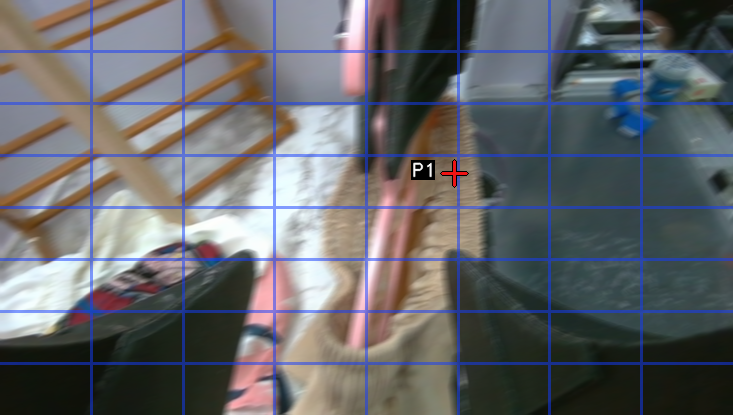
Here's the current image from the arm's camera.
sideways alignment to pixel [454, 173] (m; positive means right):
+0.07
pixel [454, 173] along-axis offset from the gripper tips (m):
0.13
